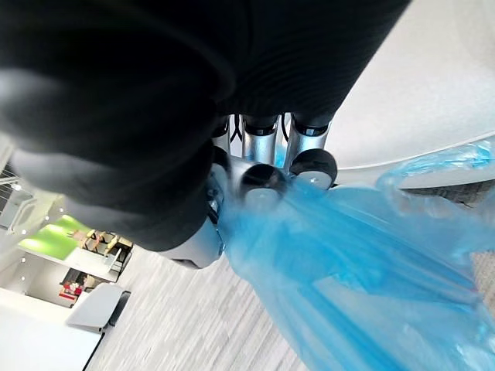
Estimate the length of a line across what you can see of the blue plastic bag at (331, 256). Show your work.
Real size ≈ 13.2 cm
Edge pixels: (227, 256), (469, 256)
Size in the image = 469 - 227 = 242 px
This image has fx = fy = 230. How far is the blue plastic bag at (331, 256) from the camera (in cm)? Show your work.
Depth = focal length · real size / size in the image = 230 · 13.2 / 242 = 12.5 cm
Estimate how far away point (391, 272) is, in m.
0.117
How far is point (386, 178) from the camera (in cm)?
16.5
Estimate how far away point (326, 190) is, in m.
0.127
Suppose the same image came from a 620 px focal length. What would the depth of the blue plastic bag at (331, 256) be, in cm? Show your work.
Depth = focal length · real size / size in the image = 620 · 13.2 / 242 = 33.8 cm
